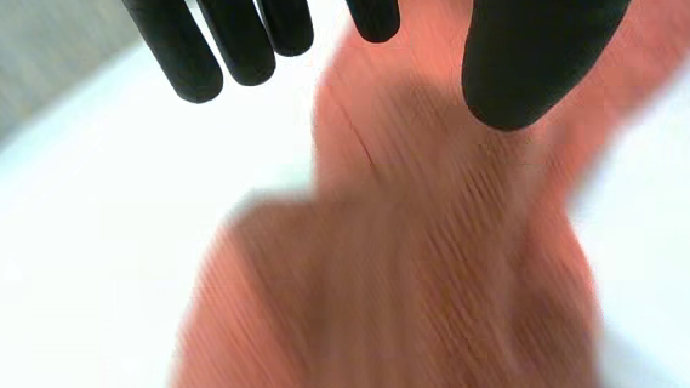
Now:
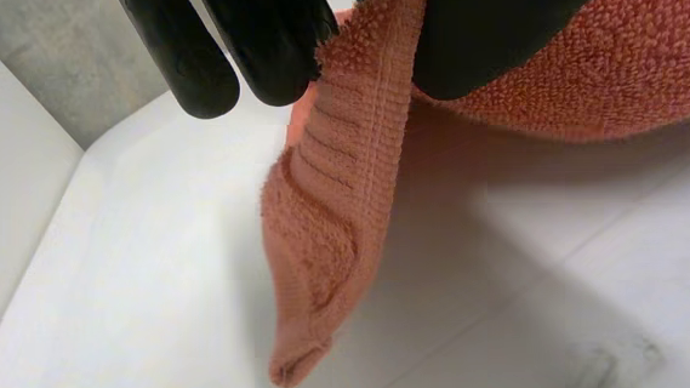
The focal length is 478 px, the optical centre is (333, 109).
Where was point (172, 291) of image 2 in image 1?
[34, 295]
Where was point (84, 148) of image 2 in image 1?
out of view
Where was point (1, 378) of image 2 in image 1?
out of view
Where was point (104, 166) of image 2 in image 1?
out of view
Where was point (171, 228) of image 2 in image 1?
[39, 246]
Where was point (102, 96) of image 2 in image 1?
out of view
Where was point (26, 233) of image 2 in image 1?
out of view
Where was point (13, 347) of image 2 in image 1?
out of view
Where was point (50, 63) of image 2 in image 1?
out of view
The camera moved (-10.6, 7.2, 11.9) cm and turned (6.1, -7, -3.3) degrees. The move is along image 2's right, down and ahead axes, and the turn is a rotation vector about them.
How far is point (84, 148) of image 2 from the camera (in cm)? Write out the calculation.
Same point in image 1: out of view, so can't triangulate
Depth ≈ 61.1 cm
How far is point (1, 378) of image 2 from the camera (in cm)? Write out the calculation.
Same point in image 1: out of view, so can't triangulate
Depth ≈ 25.7 cm
